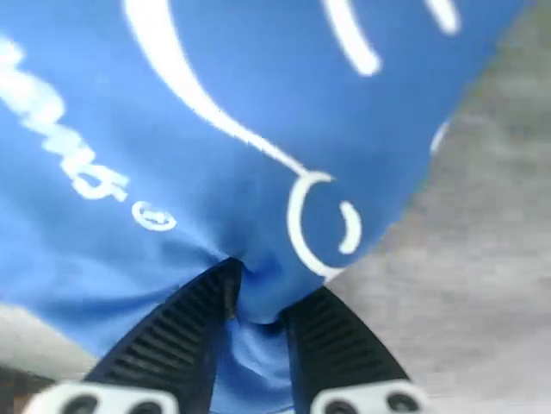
3D distance between pixel 208,357 and pixel 413,241 (meters) = 0.066
distance between pixel 402,55 and pixel 184,312 (meters) = 0.079
3D distance between pixel 406,82 and pixel 530,229 (meters) = 0.056
camera range gap pixel 184,312 over pixel 402,55 (meters) = 0.023
distance camera to pixel 530,229 (meters) = 0.104
